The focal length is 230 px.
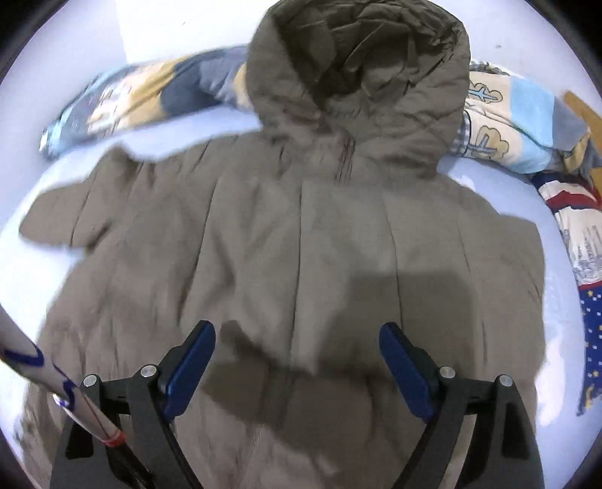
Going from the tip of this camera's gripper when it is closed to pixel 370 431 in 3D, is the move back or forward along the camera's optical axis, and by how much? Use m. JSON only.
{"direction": "back", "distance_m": 0.023}

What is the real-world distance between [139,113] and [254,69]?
36.3 cm

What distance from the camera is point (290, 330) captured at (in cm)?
13.6

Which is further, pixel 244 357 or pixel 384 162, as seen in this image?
pixel 384 162

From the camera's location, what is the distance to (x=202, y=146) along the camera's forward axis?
274 mm

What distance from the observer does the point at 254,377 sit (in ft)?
0.412

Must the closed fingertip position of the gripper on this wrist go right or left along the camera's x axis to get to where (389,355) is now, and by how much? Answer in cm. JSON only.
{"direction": "right", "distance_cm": 4.3}

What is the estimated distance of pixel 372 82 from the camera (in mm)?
239

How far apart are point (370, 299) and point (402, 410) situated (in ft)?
0.262

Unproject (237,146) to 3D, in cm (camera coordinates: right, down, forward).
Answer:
(-7.5, -14.4, 26.5)

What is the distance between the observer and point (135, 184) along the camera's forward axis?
0.223 metres

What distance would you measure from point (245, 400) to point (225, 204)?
142 mm

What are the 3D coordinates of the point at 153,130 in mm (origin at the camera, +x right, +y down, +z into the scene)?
(-305, -273, 367)

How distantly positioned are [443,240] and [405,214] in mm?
41

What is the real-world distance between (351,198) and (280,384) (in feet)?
0.514

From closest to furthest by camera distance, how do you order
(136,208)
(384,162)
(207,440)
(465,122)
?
1. (207,440)
2. (136,208)
3. (384,162)
4. (465,122)

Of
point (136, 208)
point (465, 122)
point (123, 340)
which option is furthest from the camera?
point (465, 122)

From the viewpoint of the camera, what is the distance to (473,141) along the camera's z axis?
281 millimetres

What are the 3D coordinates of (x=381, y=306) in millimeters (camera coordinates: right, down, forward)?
(55, 31, 141)

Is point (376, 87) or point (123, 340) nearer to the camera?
point (123, 340)

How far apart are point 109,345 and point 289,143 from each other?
0.906 feet

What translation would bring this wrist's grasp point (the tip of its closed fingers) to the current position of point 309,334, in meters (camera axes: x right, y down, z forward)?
(0.006, 0.009, 0.005)

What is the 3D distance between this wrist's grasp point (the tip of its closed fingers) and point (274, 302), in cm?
2.2

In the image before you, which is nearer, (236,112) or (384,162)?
(384,162)

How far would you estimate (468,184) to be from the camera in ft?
0.941

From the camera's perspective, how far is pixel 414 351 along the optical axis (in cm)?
8.2

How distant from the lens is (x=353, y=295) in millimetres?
145
